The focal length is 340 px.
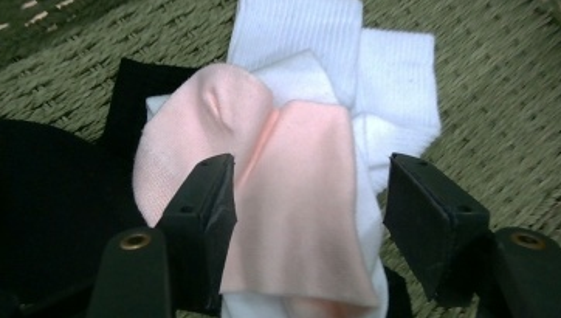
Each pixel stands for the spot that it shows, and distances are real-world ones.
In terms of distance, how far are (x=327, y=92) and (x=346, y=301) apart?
91 millimetres

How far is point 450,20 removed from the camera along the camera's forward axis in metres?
0.216

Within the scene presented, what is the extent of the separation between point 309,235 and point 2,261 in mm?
135

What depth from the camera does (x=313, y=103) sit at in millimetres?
148

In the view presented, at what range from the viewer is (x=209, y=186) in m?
0.084

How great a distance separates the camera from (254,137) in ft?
0.457

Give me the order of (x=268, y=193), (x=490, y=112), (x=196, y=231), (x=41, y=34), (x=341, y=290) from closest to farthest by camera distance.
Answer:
(x=196, y=231)
(x=341, y=290)
(x=268, y=193)
(x=41, y=34)
(x=490, y=112)

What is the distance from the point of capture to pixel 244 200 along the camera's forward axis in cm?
13.9

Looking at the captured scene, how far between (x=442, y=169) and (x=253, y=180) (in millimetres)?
121

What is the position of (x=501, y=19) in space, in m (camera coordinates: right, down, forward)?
(0.147, -0.093, 0.222)

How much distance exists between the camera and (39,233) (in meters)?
0.148

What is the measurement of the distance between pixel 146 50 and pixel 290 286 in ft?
0.466

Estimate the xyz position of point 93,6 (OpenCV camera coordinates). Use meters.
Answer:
(-0.100, -0.082, 0.179)

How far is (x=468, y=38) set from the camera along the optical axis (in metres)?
0.216

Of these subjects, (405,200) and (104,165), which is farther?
(104,165)

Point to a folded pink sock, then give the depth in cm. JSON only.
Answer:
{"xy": [292, 205], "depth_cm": 13.2}

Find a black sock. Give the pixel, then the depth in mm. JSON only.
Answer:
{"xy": [30, 197], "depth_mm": 148}

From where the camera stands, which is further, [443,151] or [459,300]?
[443,151]

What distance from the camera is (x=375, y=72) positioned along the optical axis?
0.632 ft
